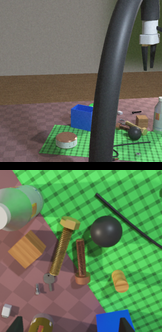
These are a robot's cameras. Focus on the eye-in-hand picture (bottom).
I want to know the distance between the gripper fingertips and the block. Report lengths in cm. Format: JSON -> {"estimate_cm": 27.1}
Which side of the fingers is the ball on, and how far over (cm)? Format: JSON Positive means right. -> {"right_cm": 5.6}
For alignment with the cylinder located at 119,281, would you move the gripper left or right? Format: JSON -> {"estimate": "right"}
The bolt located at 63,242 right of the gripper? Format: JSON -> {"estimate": false}
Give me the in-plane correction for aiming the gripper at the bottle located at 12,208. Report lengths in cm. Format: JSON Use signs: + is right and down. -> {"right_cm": -7.3, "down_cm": -3.5}
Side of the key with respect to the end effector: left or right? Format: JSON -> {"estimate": "left"}
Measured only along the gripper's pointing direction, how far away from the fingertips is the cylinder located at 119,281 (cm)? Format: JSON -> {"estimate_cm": 24.0}
